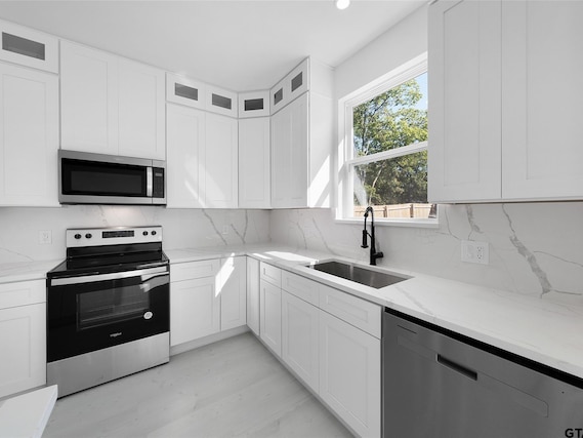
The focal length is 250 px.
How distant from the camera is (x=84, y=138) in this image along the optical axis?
6.79 feet

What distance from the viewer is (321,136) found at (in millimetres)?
2391

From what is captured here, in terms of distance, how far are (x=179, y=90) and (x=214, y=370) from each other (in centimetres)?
265

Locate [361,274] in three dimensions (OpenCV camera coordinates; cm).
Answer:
(55, 44, 203)

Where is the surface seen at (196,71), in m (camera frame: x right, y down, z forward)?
(-0.94, -1.45, 2.47)

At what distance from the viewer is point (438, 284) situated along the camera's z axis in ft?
5.00

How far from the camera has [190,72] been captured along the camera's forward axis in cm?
249

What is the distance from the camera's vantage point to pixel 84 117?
2.06m

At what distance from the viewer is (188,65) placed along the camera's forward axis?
237 cm

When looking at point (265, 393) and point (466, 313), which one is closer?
point (466, 313)

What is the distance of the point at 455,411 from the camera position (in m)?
1.04

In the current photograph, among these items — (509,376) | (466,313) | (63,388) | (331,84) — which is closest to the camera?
(509,376)

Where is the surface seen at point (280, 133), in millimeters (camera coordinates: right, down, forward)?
(-121, -892, 2657)

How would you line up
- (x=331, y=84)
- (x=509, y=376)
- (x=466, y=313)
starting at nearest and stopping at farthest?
1. (x=509, y=376)
2. (x=466, y=313)
3. (x=331, y=84)

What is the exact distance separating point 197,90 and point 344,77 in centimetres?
149

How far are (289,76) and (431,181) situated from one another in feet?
6.01

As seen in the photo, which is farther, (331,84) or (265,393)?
(331,84)

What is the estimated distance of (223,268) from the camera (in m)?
2.56

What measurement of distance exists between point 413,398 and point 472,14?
177 cm

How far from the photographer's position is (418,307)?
1179 millimetres

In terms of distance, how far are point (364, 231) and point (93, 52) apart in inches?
105

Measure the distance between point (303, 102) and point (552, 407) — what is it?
236cm

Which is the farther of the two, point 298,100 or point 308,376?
point 298,100
